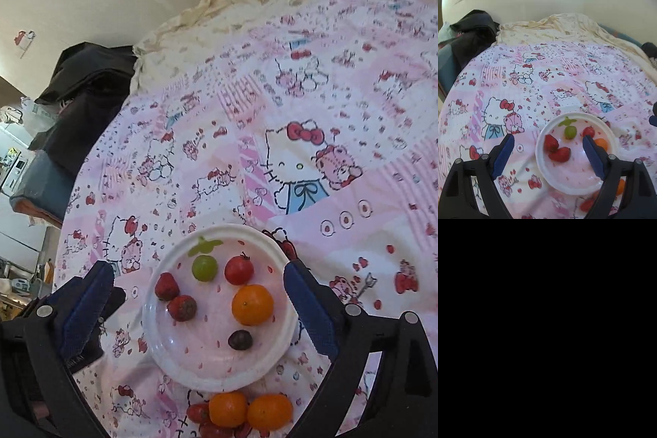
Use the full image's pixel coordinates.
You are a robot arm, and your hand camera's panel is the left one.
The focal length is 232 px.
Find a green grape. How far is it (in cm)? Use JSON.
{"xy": [204, 268], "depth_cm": 27.0}
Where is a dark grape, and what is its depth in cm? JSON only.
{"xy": [240, 339], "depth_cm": 20.4}
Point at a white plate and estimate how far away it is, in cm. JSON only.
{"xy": [153, 344], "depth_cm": 24.6}
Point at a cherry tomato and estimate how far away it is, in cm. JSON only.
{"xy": [238, 270], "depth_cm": 24.3}
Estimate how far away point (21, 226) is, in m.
2.045
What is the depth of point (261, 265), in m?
0.244
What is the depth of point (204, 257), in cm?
27.8
